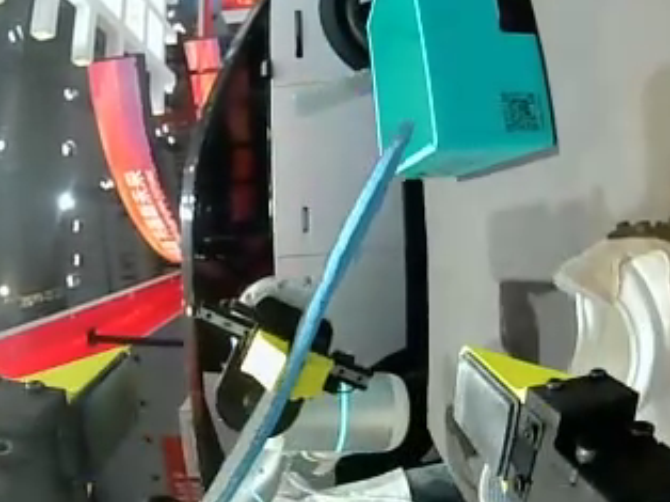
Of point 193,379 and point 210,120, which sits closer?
point 210,120

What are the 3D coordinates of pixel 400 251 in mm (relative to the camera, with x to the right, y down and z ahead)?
(403, 3, 2795)

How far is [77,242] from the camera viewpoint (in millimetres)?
6490

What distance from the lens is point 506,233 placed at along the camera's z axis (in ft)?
1.97

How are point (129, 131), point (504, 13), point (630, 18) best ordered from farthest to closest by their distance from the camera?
point (129, 131) > point (504, 13) > point (630, 18)

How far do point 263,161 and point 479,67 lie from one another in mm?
2458

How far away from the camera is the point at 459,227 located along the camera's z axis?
0.82 metres

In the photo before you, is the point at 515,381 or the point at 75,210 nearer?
the point at 515,381

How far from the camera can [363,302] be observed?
279.0cm

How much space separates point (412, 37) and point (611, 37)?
525mm

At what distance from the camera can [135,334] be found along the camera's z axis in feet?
23.34

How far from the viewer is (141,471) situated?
6061 millimetres

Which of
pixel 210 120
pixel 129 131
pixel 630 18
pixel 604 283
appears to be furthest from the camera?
pixel 129 131

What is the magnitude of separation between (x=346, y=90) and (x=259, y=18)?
2.508 feet

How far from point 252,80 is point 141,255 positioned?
17.234 ft

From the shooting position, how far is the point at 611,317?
233 mm

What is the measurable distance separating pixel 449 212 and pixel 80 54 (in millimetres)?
7368

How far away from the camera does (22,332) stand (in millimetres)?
5307

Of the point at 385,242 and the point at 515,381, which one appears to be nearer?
the point at 515,381

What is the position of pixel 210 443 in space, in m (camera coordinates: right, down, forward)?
(-0.860, 1.404, 2.970)

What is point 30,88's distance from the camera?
525.7 cm

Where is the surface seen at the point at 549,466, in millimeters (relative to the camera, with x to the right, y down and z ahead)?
(42, 43, 75)

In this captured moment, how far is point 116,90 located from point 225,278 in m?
5.00
